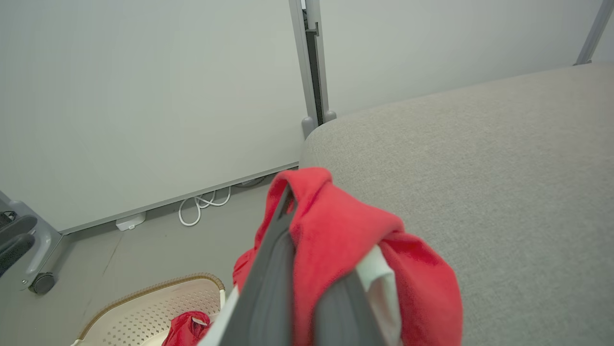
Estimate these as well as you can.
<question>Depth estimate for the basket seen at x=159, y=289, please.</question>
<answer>Estimated at 464 millimetres.</answer>
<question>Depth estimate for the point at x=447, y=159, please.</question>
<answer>Estimated at 308 millimetres.</answer>
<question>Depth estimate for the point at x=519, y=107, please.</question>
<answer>Estimated at 373 millimetres.</answer>
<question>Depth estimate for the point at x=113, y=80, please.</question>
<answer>Estimated at 559 millimetres.</answer>
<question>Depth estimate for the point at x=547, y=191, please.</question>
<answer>Estimated at 240 millimetres.</answer>
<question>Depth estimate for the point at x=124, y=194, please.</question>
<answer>Estimated at 746 millimetres.</answer>
